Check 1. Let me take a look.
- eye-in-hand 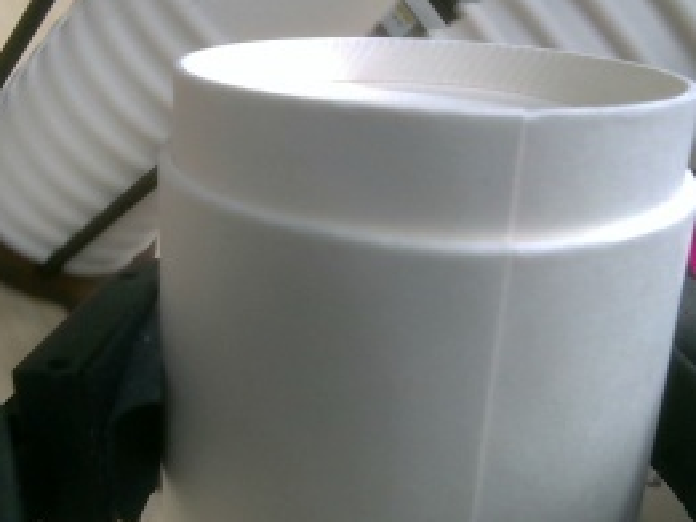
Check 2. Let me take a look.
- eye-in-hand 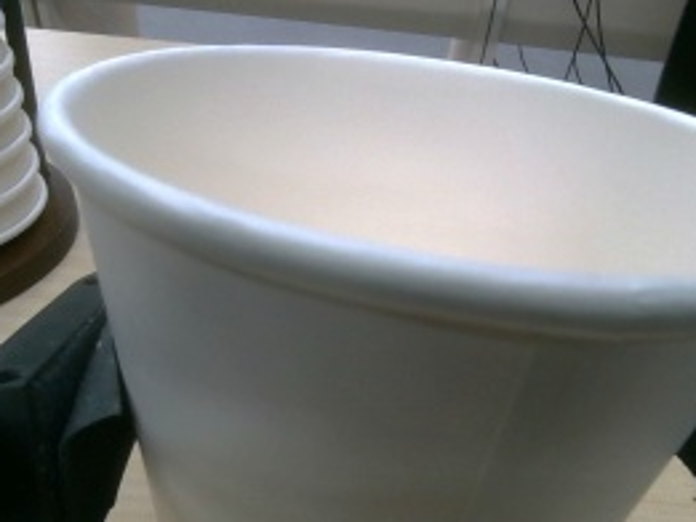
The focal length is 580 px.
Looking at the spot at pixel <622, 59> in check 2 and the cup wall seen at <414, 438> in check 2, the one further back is the spot at pixel <622, 59> in check 2.
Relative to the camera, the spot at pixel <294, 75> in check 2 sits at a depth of 9 cm.
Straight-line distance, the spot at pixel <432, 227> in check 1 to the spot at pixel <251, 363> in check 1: 2 cm.
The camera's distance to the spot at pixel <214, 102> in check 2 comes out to 8 cm.
